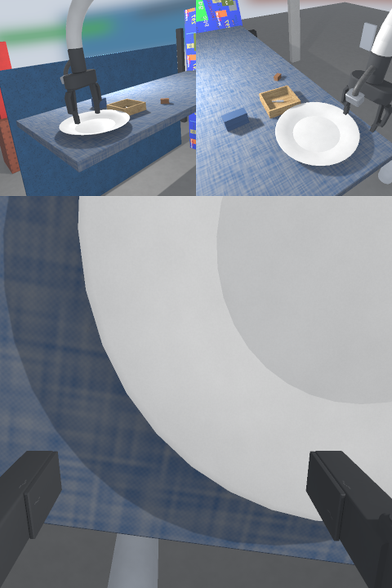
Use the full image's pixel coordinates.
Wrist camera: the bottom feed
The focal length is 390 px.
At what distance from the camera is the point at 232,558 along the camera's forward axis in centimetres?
113.0

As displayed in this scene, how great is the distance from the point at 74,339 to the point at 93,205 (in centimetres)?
6.0

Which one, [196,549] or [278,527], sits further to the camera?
[196,549]

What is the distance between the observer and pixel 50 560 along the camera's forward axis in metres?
1.09

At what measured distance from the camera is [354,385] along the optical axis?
191 mm

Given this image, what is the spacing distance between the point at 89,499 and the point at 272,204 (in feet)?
0.54

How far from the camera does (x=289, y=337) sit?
0.18m

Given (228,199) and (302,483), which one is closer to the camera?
(228,199)

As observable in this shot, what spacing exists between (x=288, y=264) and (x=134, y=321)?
0.235 feet

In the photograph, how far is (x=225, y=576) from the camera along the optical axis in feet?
3.76

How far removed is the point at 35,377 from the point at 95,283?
6.0 cm

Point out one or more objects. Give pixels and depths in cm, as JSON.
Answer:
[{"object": "plate", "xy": [272, 333], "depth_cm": 18.0}]

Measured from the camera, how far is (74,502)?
20.2cm

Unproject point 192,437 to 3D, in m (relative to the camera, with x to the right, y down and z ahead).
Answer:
(-0.002, 0.021, 0.175)

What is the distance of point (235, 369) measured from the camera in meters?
0.18

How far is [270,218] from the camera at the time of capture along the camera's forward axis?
0.543 feet

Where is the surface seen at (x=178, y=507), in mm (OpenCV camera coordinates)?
(-9, 62, 208)

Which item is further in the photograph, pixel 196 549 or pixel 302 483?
pixel 196 549
